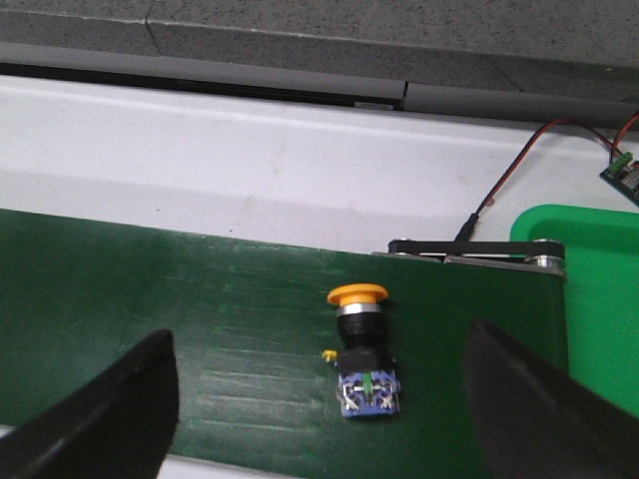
<question>What left-right shift would put the TCP in line with the small circuit board located at 622,174 (mm)?</question>
<answer>right by 254 millimeters</answer>
<question>Looking at the gripper, is the dark green conveyor belt located at 87,286 off to its left or its right?</question>
<answer>left</answer>
<question>Left/right offset of the green tray located at 600,239 with respect to the end effector (mm)?</question>
<answer>right by 219 millimeters</answer>
<question>Advance the TCP 680 millimeters along its approach direction: would it remain short of the small circuit board located at 622,174? (yes/no)</question>
<answer>no</answer>
